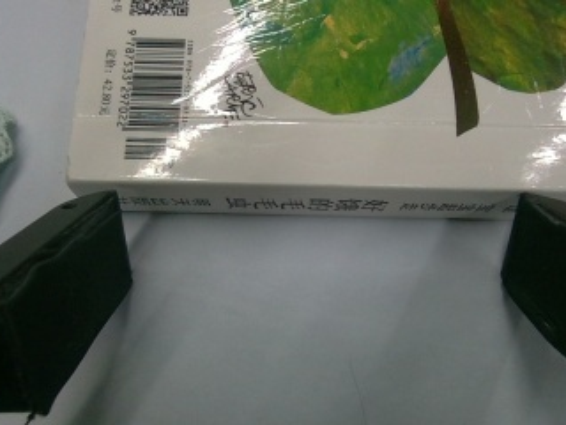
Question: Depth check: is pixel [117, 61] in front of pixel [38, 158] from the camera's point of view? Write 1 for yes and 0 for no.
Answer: 1

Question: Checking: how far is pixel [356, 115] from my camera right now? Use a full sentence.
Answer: In this image, the depth of pixel [356, 115] is roughly 8.0 centimeters.

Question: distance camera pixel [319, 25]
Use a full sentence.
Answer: In this image, the depth of pixel [319, 25] is roughly 8.4 centimeters.

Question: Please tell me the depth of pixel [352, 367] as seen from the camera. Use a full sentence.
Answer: Relative to the camera, pixel [352, 367] sits at a depth of 8.9 centimeters.

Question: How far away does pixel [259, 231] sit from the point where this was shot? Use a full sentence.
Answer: The range from the camera to pixel [259, 231] is 10.1 centimeters.

